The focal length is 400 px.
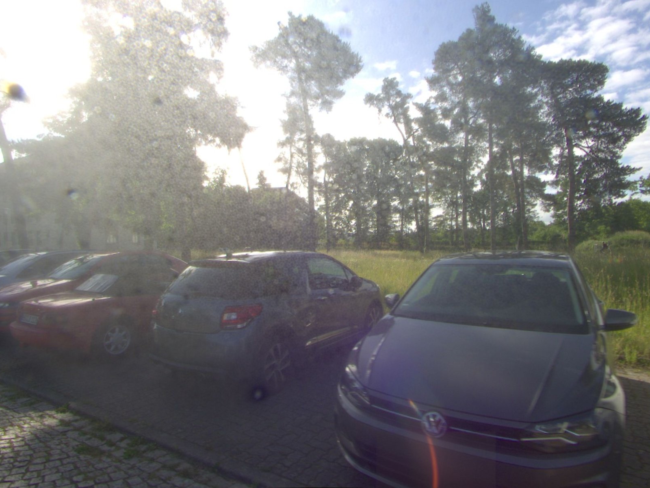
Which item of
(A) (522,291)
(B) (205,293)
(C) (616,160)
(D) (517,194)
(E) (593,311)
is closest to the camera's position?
(E) (593,311)

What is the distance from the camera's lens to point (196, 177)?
674 inches

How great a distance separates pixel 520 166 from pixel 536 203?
493 cm

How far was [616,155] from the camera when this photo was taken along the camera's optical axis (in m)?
39.1

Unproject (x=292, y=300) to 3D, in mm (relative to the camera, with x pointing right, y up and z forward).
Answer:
(-373, -617, 4504)

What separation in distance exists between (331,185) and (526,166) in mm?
25721

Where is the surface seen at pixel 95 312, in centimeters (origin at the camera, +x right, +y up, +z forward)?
(-307, -88, 524)

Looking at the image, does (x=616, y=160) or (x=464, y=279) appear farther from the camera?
(x=616, y=160)

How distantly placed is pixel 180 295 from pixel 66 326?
6.40ft

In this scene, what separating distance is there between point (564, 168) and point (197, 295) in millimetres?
41645

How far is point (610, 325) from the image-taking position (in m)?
3.28

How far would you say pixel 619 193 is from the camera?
37587 mm

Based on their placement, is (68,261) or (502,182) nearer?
(68,261)

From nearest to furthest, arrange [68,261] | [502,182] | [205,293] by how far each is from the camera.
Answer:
[205,293] → [68,261] → [502,182]

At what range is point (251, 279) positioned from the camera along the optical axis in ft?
13.8

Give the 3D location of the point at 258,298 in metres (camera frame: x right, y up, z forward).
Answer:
(-0.70, -0.55, 4.12)

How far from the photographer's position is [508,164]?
4869cm

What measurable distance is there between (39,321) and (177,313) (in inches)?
91.7

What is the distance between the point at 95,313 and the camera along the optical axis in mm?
5240

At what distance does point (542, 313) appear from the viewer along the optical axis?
301 centimetres

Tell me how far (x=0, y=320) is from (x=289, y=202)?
178 ft

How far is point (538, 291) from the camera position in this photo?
13.0 feet
